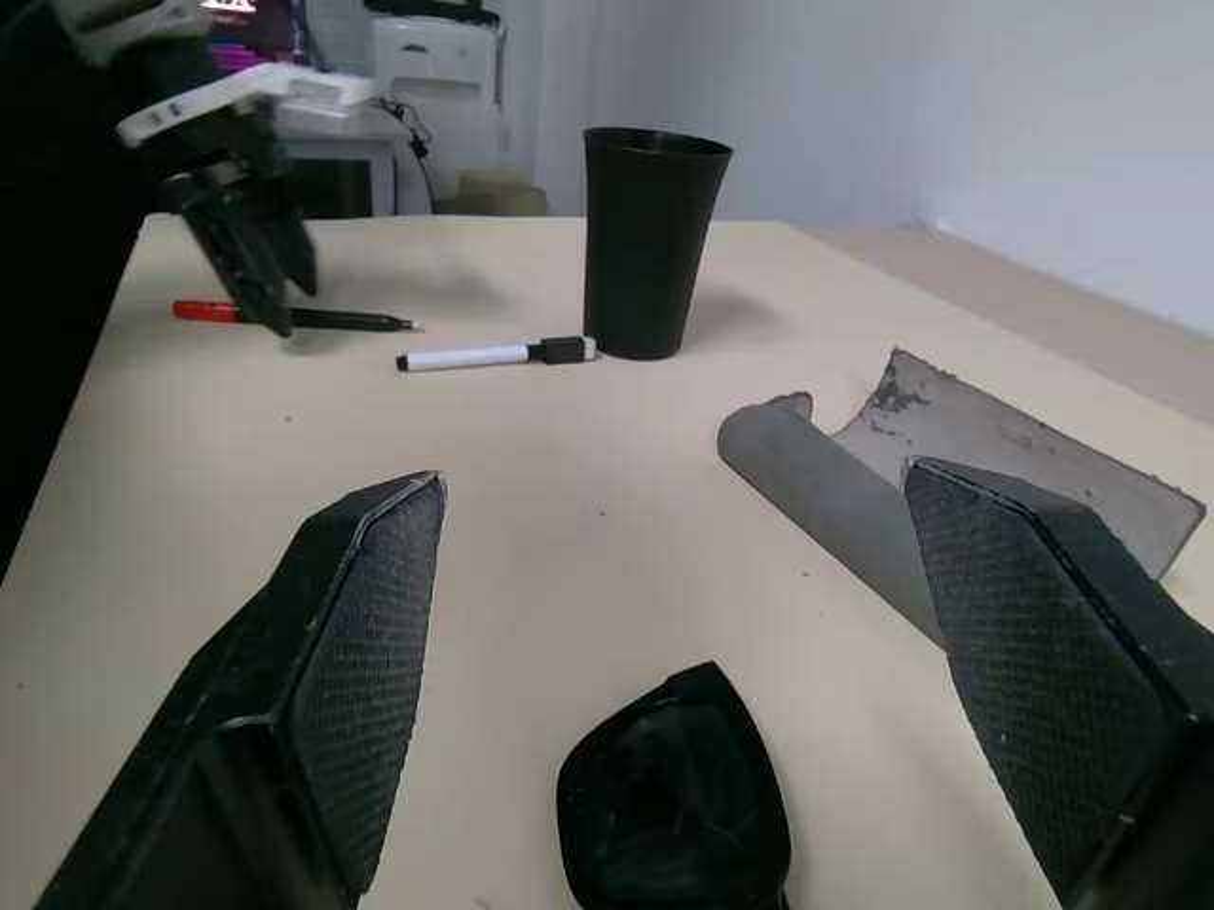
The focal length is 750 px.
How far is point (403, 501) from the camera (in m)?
0.09
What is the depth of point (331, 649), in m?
0.07
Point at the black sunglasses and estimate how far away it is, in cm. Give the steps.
Position in the image: (676, 789)
Endpoints: (558, 785), (778, 785)
Span in pixels = 778 - 558 = 220 px
True span ≈ 5.4 cm
Distance from the camera = focal length × true span / span in pixels = 750 × 5.4 / 220 = 18.4 cm
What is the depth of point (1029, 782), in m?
0.07
